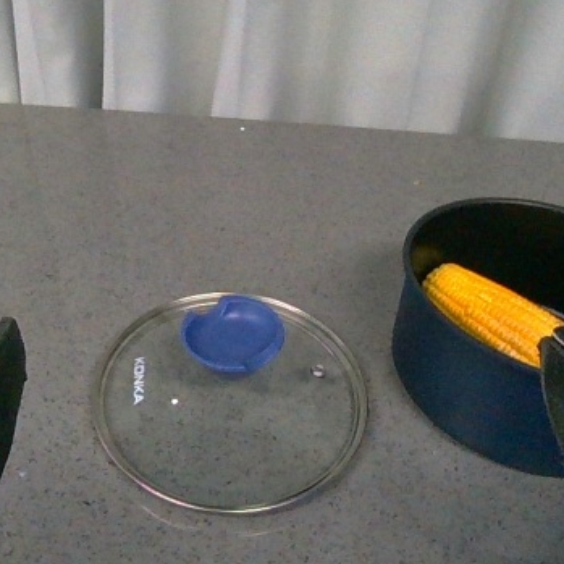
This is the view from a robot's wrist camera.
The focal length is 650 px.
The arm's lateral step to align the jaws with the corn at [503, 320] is one hundred sixty-one millimetres to the right.
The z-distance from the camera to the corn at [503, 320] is three hundred seventy-nine millimetres.
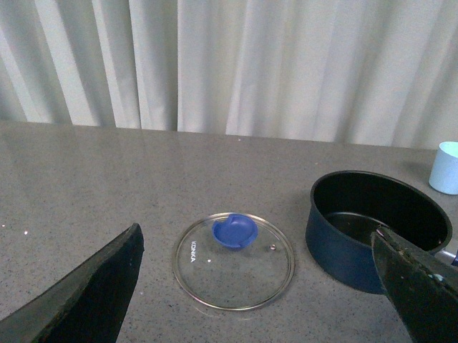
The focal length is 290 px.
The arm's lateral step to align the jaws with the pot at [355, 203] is two hundred millimetres to the right.
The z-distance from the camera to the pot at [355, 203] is four hundred sixty-six millimetres.
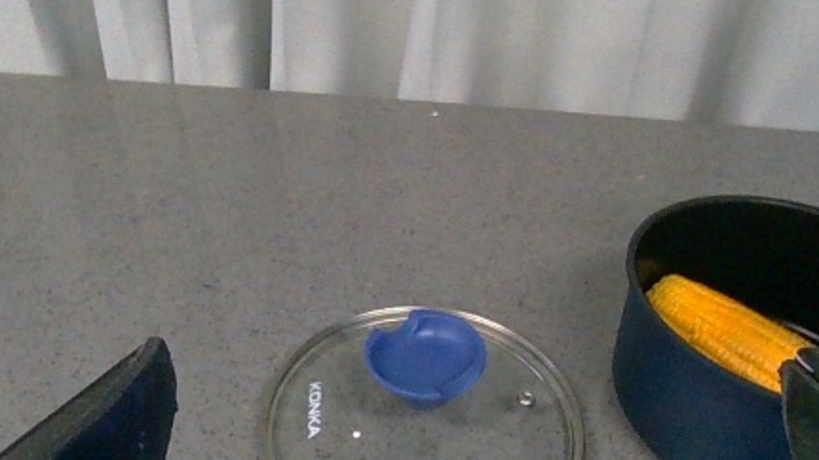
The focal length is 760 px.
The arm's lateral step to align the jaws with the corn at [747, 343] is one hundred sixty-five millimetres to the right.
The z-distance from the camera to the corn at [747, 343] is three hundred seventy-eight millimetres.
